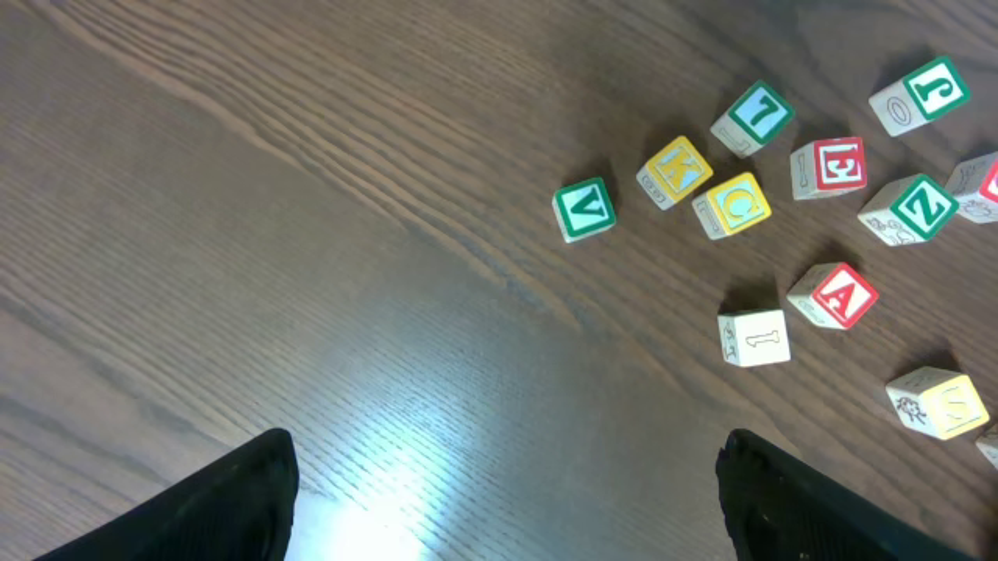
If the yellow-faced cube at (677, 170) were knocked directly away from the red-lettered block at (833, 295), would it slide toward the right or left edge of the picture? Left.
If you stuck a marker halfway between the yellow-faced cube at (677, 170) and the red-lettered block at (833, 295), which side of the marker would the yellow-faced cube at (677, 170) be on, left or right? Left.
